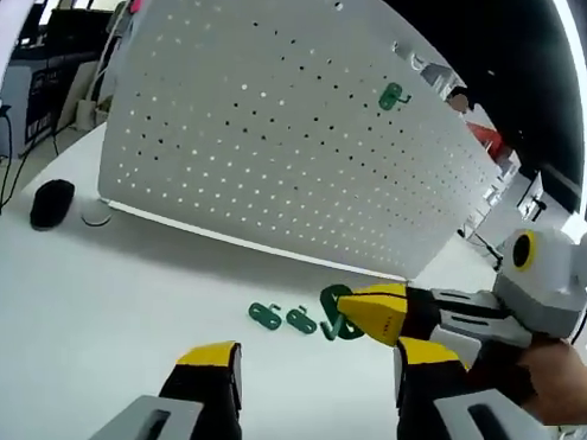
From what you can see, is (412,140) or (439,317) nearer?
(439,317)

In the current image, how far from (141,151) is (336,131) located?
26.9 centimetres

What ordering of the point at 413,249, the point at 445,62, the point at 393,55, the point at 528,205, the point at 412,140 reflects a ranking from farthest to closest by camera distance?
the point at 445,62 > the point at 528,205 > the point at 413,249 > the point at 412,140 > the point at 393,55

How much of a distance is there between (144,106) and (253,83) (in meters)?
0.143

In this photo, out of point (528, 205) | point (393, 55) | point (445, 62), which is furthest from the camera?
point (445, 62)

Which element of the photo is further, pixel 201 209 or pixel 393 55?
pixel 201 209

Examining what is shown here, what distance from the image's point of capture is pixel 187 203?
13.71 inches

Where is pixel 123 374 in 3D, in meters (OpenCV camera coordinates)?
(-0.165, 0.143, 0.164)

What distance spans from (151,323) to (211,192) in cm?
19.6

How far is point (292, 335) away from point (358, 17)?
305.2cm

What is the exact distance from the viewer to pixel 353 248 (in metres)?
0.473

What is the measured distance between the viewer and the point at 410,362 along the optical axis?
0.243 ft

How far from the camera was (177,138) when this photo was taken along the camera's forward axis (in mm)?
291

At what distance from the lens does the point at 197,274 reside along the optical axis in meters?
0.317

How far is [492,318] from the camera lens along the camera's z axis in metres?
0.117

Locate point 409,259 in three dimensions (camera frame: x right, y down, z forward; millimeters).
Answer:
(270, 91, 538)

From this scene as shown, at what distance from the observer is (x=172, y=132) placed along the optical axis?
28.4 cm

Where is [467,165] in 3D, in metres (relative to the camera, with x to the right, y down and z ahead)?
(0.346, -0.113, 0.407)

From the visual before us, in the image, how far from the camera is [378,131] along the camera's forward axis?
33.8 centimetres

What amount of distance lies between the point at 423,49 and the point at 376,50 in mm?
3189

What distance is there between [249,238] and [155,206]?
161mm

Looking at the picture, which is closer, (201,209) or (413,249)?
(201,209)

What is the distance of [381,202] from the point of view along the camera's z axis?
41.8cm
